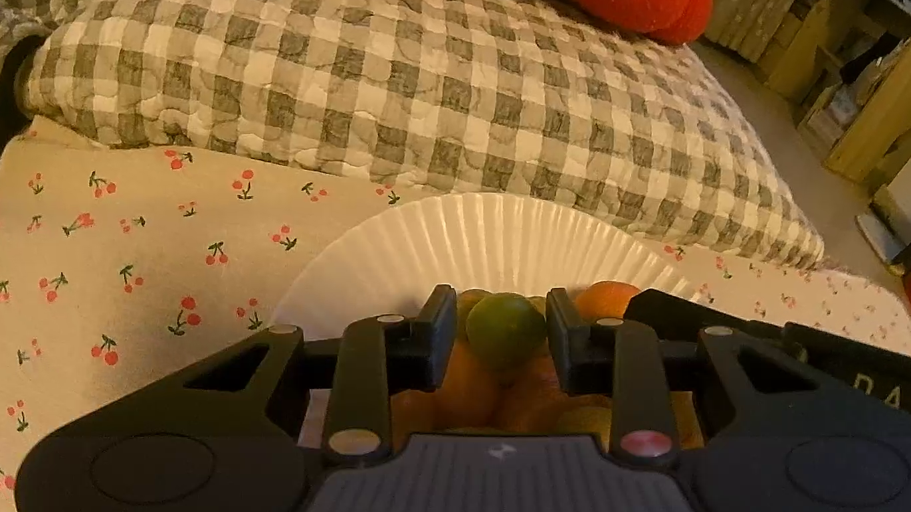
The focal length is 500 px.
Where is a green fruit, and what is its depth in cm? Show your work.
Pixel: (507, 328)
Edges: (477, 356), (530, 303)
Apparent size = √((530 − 477)² + (356 − 303)²) = 75 px
True size ≈ 2.7 cm
Distance = focal length × true size ÷ apparent size = 500 × 2.7 ÷ 75 = 18.0 cm
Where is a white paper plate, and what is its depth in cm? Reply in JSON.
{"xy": [517, 244], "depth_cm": 22.4}
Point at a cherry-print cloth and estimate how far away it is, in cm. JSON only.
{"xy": [126, 265], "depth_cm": 17.3}
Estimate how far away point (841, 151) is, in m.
1.564
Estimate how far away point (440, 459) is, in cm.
5.7
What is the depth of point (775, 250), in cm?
35.3
